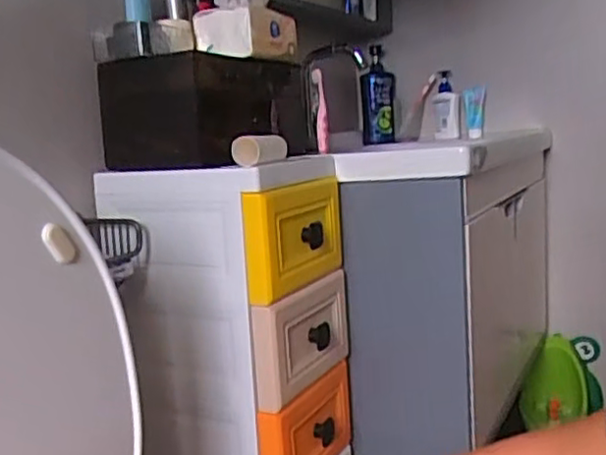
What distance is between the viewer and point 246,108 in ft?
3.55

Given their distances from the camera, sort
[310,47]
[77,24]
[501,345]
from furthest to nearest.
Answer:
[501,345], [310,47], [77,24]

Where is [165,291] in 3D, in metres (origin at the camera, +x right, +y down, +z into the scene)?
(-0.192, 0.089, 0.909)

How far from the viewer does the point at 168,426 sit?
965mm

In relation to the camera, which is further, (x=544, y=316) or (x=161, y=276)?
(x=544, y=316)

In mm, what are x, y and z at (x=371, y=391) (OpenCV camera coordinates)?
(119, 284, 1144)

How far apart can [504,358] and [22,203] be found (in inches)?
53.76

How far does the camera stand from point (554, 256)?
1.74 metres

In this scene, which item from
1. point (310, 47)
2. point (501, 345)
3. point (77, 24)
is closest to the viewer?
point (77, 24)

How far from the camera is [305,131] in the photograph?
127.8 cm

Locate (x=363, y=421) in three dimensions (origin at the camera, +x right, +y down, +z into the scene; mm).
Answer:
(104, 333, 1133)

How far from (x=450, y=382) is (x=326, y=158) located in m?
0.44

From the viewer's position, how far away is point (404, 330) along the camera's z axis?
3.709 feet

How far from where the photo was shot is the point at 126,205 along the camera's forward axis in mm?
925

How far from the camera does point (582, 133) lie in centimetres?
168.9

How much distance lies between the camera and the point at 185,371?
93.2 centimetres

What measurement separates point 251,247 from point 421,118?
1.05 meters

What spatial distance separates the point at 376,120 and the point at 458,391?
32.70 inches

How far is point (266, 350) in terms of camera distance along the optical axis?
34.41 inches

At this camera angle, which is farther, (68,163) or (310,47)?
(310,47)

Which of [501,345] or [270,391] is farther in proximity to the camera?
[501,345]

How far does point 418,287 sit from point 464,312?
84 millimetres

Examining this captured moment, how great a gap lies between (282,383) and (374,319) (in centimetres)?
28.5
